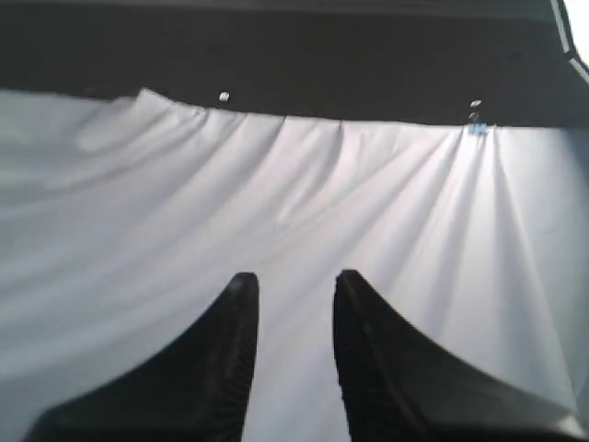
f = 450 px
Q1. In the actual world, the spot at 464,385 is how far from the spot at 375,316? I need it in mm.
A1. 27 mm

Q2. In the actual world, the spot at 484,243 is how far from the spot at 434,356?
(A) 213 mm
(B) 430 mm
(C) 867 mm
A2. B

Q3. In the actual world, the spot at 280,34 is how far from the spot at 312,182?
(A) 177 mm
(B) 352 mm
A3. A

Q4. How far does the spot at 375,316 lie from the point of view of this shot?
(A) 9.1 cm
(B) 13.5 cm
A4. A

